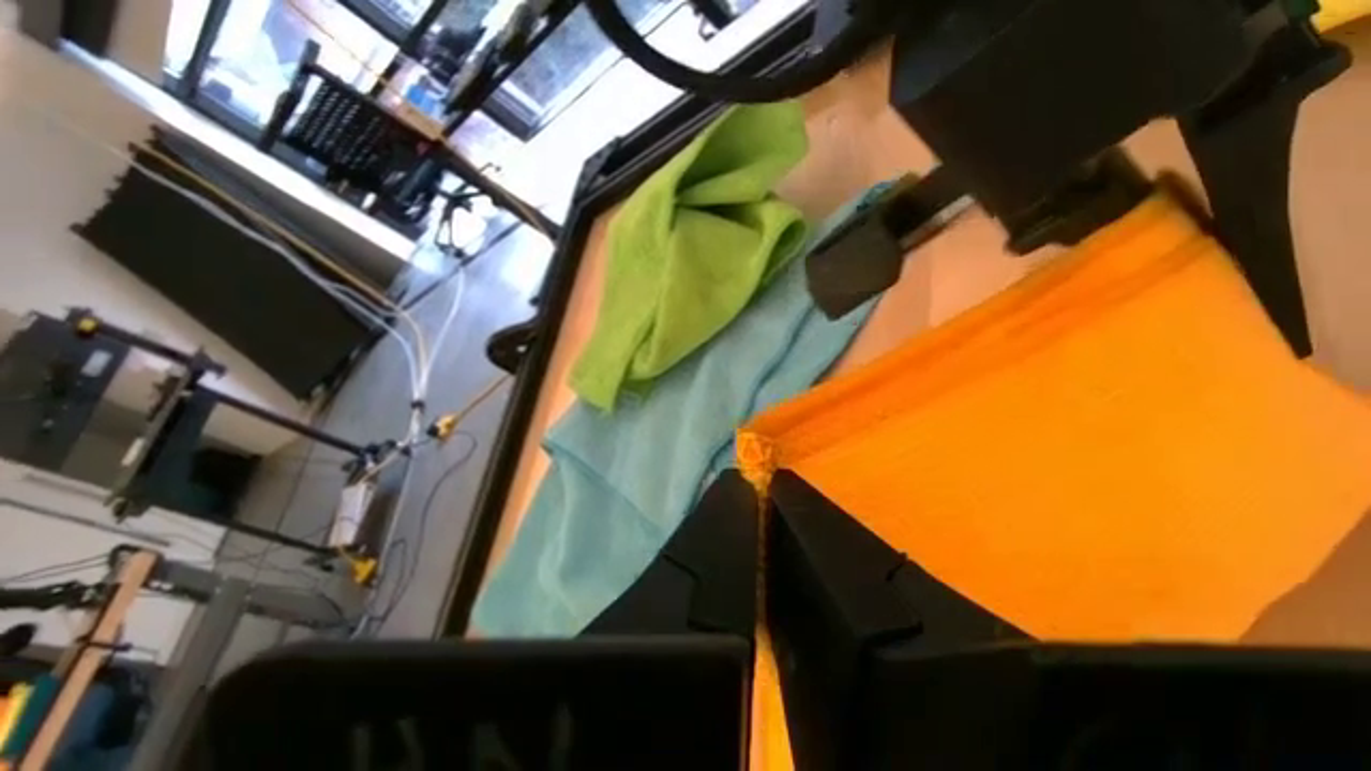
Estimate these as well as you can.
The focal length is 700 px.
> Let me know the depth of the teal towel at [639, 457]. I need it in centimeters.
46.5cm
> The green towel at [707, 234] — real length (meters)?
0.232m
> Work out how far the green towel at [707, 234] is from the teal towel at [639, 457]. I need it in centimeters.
15.4cm
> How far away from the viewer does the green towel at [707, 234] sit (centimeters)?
45.4cm
